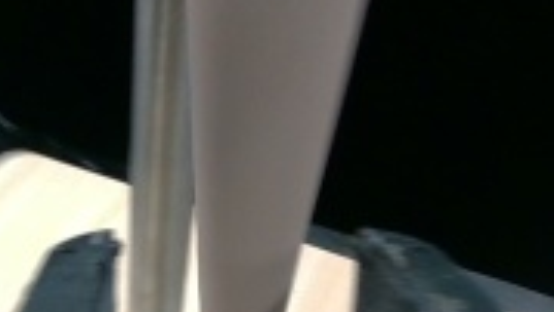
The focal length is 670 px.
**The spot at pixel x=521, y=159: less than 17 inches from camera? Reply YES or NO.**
NO.

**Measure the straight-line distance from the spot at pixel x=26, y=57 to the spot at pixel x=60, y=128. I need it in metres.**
0.165 metres.

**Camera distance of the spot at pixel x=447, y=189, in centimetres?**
108.0 centimetres.

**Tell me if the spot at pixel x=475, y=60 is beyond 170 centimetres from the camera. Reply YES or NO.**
NO.

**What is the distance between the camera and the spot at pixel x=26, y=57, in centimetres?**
134.1 centimetres.

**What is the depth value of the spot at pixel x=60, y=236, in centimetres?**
52.7 centimetres.

